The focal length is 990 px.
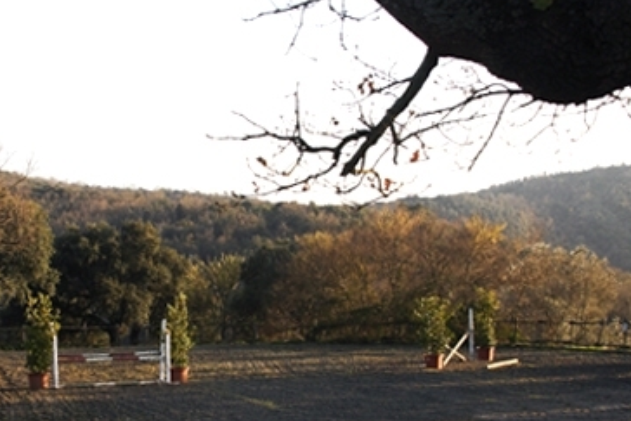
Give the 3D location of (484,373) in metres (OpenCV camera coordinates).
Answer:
(3.58, 3.46, 21.13)

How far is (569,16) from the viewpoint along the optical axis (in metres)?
2.16

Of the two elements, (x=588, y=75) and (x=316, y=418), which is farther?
(x=316, y=418)

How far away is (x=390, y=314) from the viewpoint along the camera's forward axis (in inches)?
1208

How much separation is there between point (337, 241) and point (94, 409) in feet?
56.8

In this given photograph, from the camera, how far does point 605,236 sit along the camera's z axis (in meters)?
58.7

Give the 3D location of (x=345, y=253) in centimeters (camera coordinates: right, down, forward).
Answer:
(97, 140, 3207)

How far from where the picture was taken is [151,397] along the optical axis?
57.5 ft

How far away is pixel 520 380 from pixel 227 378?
19.7 ft

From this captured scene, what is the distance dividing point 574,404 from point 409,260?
49.3 feet

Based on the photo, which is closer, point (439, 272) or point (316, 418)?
point (316, 418)

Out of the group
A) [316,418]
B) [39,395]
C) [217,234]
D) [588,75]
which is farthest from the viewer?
[217,234]

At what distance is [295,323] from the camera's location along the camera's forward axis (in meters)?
33.0

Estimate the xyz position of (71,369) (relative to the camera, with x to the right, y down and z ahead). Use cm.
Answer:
(-558, 365, 2233)

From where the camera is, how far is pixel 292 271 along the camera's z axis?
33.0 metres

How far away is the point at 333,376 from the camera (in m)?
20.9

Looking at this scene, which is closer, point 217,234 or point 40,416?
point 40,416

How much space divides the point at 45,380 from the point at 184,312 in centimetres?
310

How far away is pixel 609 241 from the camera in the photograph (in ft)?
190

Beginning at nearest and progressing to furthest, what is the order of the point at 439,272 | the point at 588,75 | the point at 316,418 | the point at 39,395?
1. the point at 588,75
2. the point at 316,418
3. the point at 39,395
4. the point at 439,272

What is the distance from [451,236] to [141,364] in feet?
37.7

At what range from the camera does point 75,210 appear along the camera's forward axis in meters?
61.4

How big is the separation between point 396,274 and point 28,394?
15.5 meters
